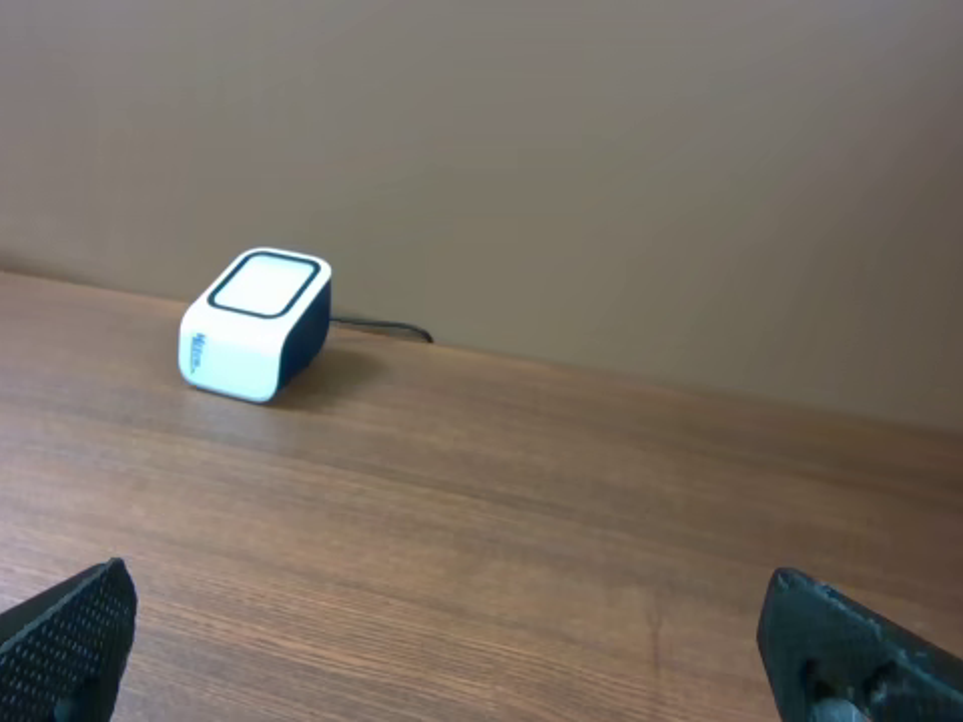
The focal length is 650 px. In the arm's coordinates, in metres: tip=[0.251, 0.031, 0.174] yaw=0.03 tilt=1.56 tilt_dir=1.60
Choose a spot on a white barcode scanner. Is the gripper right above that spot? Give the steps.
White barcode scanner: pixel (255, 323)
Spot straight below the gripper: below the picture
Error right in the picture ≈ -0.134 m
Error up in the picture ≈ 0.387 m
Picture right, in the arm's axes = (cos(yaw), sin(yaw)) = (cos(0.03), sin(0.03)) = (1.000, 0.030)
Picture up, in the arm's axes = (-sin(yaw), cos(yaw)) = (-0.030, 1.000)
Move = error right × picture right + error up × picture up = -0.134 × (1.000, 0.030) + 0.387 × (-0.030, 1.000) = (-0.146, 0.383) m
New position = tip + move = (0.251, 0.031) + (-0.146, 0.383) = (0.105, 0.414) m
Distance to move = √((-0.146)² + 0.383²) = 0.410 m
Lined up (within 0.02 m)? 0.410 ≥ 0.02, so no
